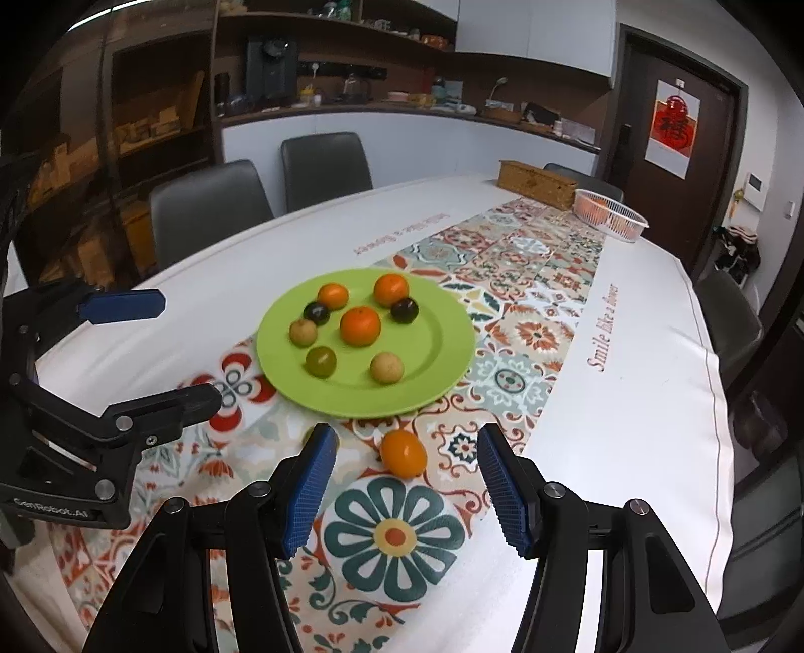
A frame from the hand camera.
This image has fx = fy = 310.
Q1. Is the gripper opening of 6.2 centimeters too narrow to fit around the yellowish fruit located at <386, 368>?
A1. No.

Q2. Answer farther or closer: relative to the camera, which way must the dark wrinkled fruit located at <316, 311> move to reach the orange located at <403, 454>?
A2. closer

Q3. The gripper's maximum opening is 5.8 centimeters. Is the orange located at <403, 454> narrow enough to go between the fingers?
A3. Yes.

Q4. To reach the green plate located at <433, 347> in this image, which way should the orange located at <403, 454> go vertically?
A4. up

